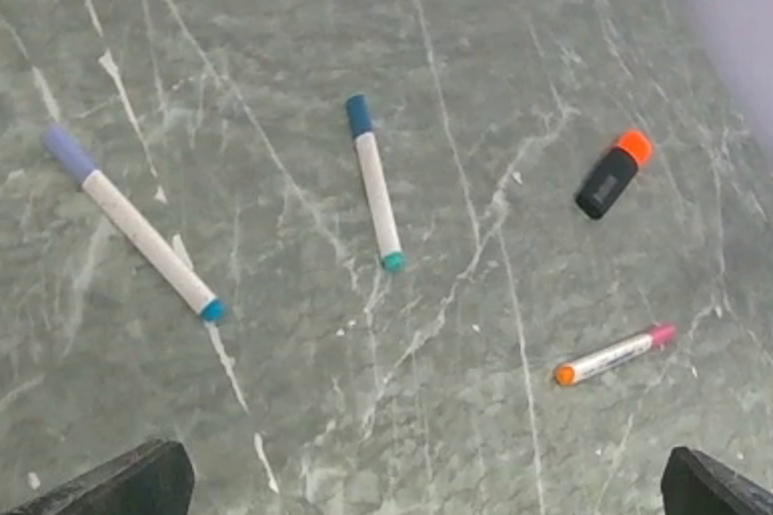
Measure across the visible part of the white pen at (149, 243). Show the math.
True size ≈ 12.6 cm
Edge pixels: (46, 129), (218, 319)
Size in pixels = √((218 - 46)² + (319 - 129)²) = 256 px
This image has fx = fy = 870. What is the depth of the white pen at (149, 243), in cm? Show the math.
Depth = focal length × true size / size in pixels = 870 × 12.6 / 256 = 42.8 cm
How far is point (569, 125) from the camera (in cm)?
67.5
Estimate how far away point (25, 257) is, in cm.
39.6
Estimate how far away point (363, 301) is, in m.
0.492
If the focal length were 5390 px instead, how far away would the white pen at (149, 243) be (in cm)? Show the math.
Depth = focal length × true size / size in pixels = 5390 × 12.6 / 256 = 265.3 cm
